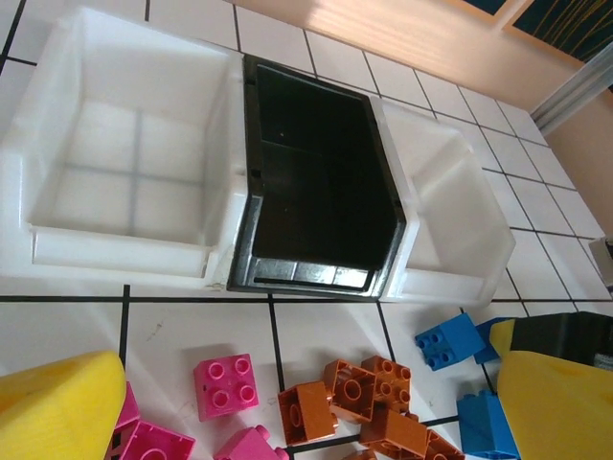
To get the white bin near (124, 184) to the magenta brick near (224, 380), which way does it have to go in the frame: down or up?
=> down
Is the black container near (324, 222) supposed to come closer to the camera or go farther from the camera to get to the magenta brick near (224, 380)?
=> closer
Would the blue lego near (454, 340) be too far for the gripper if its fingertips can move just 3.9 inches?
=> yes
